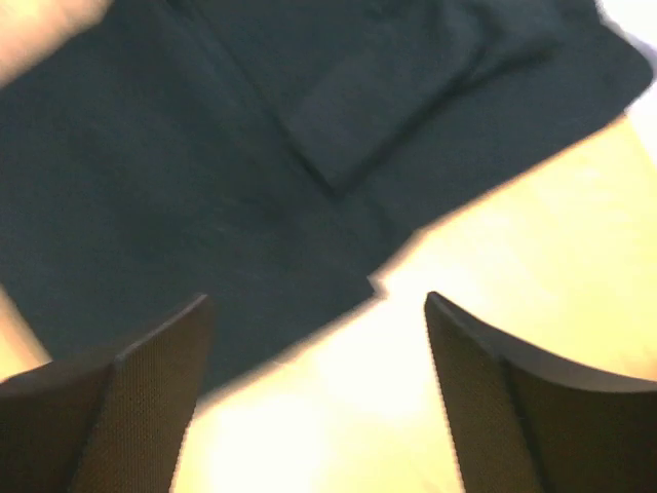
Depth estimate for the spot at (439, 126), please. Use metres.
0.276
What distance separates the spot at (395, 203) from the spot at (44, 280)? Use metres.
0.243
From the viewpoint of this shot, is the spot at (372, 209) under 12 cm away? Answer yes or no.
No.
